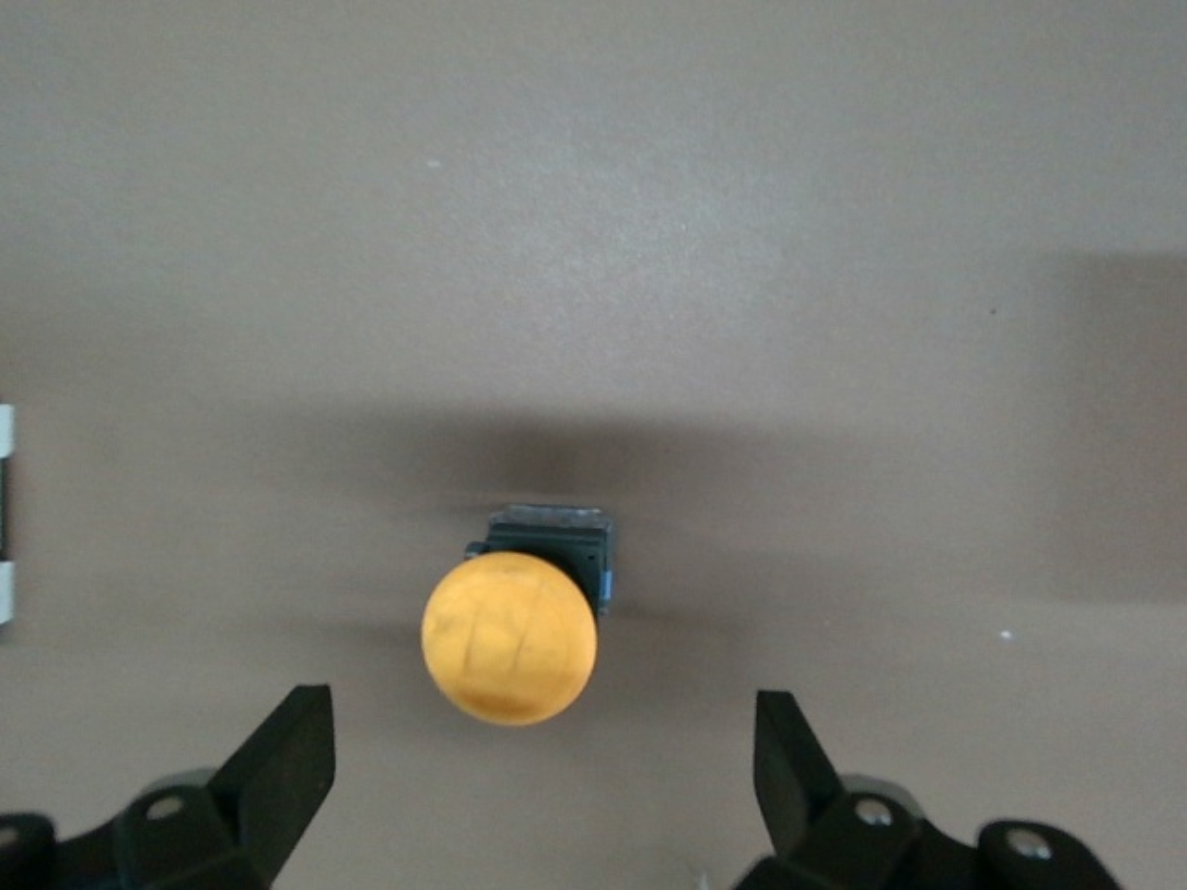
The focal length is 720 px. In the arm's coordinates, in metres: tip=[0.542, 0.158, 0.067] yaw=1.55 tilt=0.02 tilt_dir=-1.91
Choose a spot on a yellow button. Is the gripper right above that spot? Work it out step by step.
Yellow button: pixel (510, 636)
Where the gripper would land: (550, 709)
Gap right in the image: about -0.007 m
Gap up in the image: about 0.021 m
Image right, in the arm's axes = (cos(yaw), sin(yaw)) = (cos(1.55), sin(1.55)) = (0.021, 1.000)
Image up, in the arm's axes = (-sin(yaw), cos(yaw)) = (-1.000, 0.021)
Move = gap right * image right + gap up * image up = -0.007 * (0.021, 1.000) + 0.021 * (-1.000, 0.021) = (-0.021, -0.007) m
Goal = tip + move = (0.542, 0.158) + (-0.021, -0.007) = (0.521, 0.151) m
Length of the move = sqrt((-0.021)^2 + (-0.007)^2) = 0.022 m
Lined up (within 0.02 m)? 0.022 >= 0.02, so no
